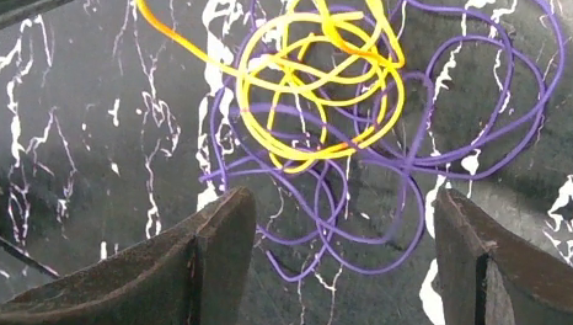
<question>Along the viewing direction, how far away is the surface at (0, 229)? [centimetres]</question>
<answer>Roughly 42.7cm.</answer>
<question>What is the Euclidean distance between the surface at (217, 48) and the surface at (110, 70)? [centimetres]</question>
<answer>Approximately 8.3cm.</answer>
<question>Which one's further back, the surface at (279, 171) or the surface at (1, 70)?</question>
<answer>I think the surface at (1, 70).</answer>
